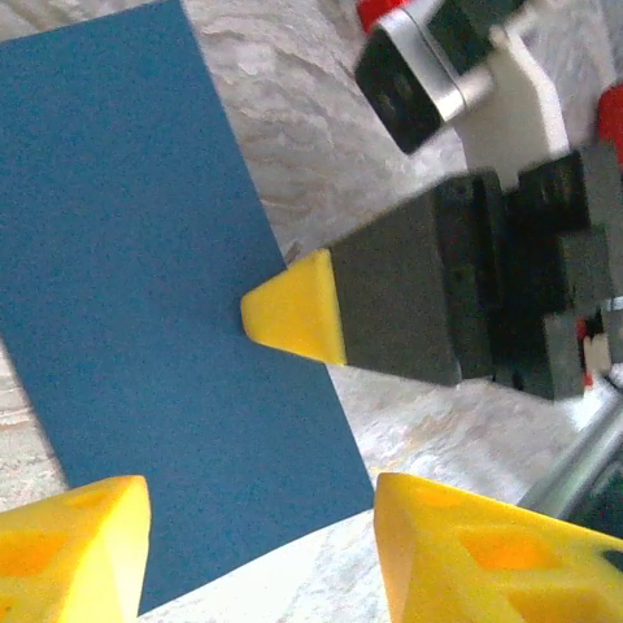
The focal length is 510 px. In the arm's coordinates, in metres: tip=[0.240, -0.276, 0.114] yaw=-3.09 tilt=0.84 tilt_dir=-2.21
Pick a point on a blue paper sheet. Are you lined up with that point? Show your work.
Blue paper sheet: at (78, 149)
Going straight down, the gripper lands at: (101, 457)
Gap right in the image: about -0.016 m
Gap up in the image: about 0.098 m
Image right, in the arm's axes = (cos(yaw), sin(yaw)) = (cos(-3.09), sin(-3.09)) = (-0.999, -0.052)
Image up, in the arm's axes = (-sin(yaw), cos(yaw)) = (0.052, -0.999)
Move = gap right * image right + gap up * image up = -0.016 * (-0.999, -0.052) + 0.098 * (0.052, -0.999) = (0.021, -0.097) m
Goal = tip + move = (0.240, -0.276) + (0.021, -0.097) = (0.261, -0.373) m
Length of the move = sqrt(0.021^2 + (-0.097)^2) = 0.099 m
Lined up (within 0.02 m)? 0.099 >= 0.02, so no
